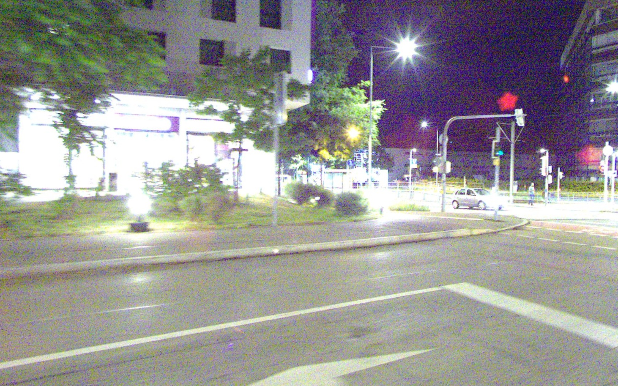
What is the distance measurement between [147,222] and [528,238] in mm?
9555

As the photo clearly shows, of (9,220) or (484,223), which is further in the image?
(484,223)

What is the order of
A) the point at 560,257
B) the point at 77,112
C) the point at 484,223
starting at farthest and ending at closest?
the point at 484,223
the point at 77,112
the point at 560,257

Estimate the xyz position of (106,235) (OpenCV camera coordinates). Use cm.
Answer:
(-400, 81, 841)

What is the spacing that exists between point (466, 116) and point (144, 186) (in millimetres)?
18532

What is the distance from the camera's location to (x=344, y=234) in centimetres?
961

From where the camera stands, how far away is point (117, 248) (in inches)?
290

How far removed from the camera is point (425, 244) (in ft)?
30.4

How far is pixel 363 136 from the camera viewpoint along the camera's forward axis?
111 ft

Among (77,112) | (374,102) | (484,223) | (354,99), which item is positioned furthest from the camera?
(374,102)

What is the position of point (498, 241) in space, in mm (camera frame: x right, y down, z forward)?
(4647, 1133, 10092)

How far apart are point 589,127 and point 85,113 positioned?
216ft

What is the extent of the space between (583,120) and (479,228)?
2321 inches

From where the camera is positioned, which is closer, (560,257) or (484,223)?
(560,257)

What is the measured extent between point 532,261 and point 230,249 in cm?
548

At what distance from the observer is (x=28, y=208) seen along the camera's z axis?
40.5ft

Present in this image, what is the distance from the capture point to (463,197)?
28.1 m

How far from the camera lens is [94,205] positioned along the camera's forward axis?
44.1 feet

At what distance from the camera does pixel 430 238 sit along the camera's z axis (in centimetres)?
1033

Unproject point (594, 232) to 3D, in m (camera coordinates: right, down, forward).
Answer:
(8.36, 1.10, 11.90)

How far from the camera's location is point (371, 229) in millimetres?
10379

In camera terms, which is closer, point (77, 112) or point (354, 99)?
point (77, 112)

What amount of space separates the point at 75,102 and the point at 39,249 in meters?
4.31
